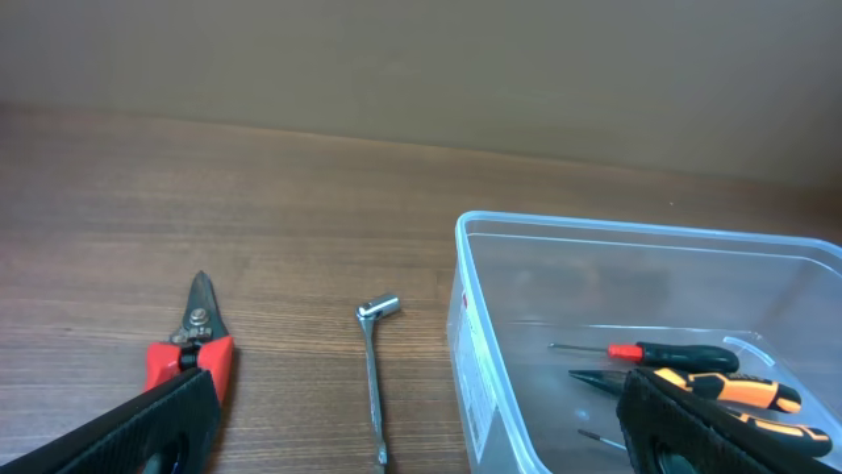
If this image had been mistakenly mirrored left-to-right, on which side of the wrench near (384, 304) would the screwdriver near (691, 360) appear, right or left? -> left
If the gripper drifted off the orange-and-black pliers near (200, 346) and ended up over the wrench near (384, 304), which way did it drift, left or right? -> right
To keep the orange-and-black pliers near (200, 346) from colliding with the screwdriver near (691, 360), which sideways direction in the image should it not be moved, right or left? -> right
